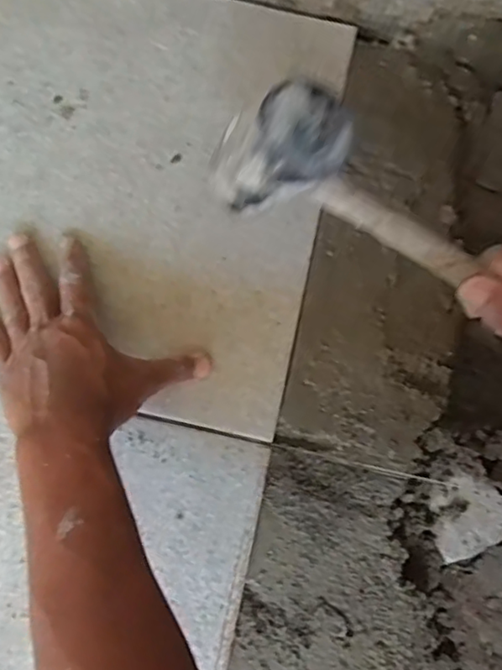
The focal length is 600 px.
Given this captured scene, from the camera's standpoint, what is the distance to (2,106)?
0.509 m

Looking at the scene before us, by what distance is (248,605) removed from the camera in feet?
1.418

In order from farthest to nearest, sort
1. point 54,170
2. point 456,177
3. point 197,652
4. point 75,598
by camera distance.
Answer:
point 456,177 → point 54,170 → point 197,652 → point 75,598

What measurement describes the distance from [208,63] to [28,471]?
1.261 ft

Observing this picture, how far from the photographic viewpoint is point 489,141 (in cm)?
57.8

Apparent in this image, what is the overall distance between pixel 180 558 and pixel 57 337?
0.608ft

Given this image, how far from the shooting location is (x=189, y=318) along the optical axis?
47.7cm

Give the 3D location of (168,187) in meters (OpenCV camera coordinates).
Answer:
(-0.070, -0.121, 0.503)

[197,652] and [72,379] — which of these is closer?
[72,379]

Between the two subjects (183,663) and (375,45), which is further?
(375,45)

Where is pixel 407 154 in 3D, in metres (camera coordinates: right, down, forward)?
(0.129, -0.150, 0.536)

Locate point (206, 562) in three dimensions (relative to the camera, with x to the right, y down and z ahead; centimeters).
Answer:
(-3.4, 17.0, 43.3)

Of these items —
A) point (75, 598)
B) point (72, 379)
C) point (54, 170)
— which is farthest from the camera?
point (54, 170)

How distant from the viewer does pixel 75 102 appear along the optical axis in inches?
20.33

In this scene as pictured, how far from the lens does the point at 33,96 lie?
0.514m

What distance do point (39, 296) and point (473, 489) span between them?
0.378 metres

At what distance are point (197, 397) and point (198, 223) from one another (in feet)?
0.471

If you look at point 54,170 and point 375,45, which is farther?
point 375,45

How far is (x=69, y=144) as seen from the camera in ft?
1.660

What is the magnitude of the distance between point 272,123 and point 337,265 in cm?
19.1

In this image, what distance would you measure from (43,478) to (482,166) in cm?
46.8

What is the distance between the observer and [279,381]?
1.556 ft

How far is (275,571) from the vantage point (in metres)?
0.443
